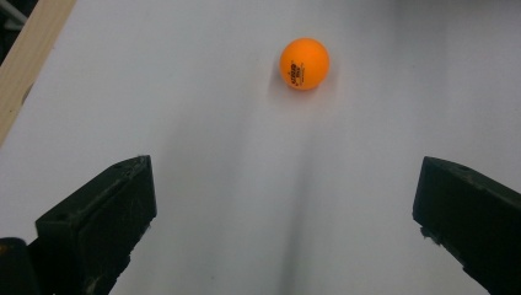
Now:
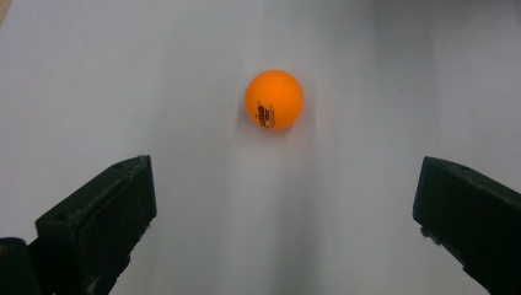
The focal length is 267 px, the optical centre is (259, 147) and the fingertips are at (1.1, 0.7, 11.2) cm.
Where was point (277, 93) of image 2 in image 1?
[308, 54]
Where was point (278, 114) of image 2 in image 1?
[307, 72]
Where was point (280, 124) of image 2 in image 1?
[308, 83]
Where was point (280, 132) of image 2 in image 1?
[306, 94]
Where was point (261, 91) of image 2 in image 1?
[294, 53]
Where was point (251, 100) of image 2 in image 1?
[285, 60]
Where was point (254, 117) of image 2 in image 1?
[287, 74]
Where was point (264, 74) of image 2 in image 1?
[298, 40]
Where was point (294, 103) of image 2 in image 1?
[321, 65]
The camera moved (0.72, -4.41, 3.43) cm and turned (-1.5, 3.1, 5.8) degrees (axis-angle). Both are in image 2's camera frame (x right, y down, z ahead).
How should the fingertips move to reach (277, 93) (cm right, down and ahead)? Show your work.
Match in image 1: (308, 54)
Lens distortion: small
Corrected for the turn = (308, 54) rotated by (1.5, -3.1, -5.8) degrees = (284, 43)
Parallax in y = 43 - 93 = -50 px
Pixels from centre = 43 - 147 = -104 px
Depth = (focal length * move down - pixels from centre * move ahead) / parallax = (267 * (-4.41) - (-104) * 3.43) / (-50) = (-1177.47 - (-356.72)) / (-50) = -820.75 / (-50) = 16.4 cm
Right of the camera = (x - centre x) * depth / focal length = (277 - 259) * 16.4 / 267 = 1.1 cm
Down from the camera = (y - centre y) * depth / focal length = (93 - 147) * 16.4 / 267 = -3.3 cm
From the fingertips = (right, down, depth) - fingertips = (1.1, -3.3, 16.4) - (1.1, 0.7, 11.2) = (0.0, -4.0, 5.2) cm
Between the fingers? no
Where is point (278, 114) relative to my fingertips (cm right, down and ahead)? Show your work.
Match in image 1: (307, 72)
Lens distortion: small
Corrected for the turn = (307, 72) rotated by (1.5, -3.1, -5.8) degrees = (284, 61)
Parallax in y = 61 - 114 = -53 px
Pixels from centre = 61 - 147 = -86 px
Depth = (focal length * move down - pixels from centre * move ahead) / parallax = (267 * (-4.41) - (-86) * 3.43) / (-53) = (-1177.47 - (-294.98)) / (-53) = -882.49 / (-53) = 16.7 cm
Right of the camera = (x - centre x) * depth / focal length = (278 - 259) * 16.7 / 267 = 1.2 cm
Down from the camera = (y - centre y) * depth / focal length = (114 - 147) * 16.7 / 267 = -2.1 cm
From the fingertips = (right, down, depth) - fingertips = (1.2, -2.1, 16.7) - (1.1, 0.7, 11.2) = (0.1, -2.8, 5.5) cm
Between the fingers? no
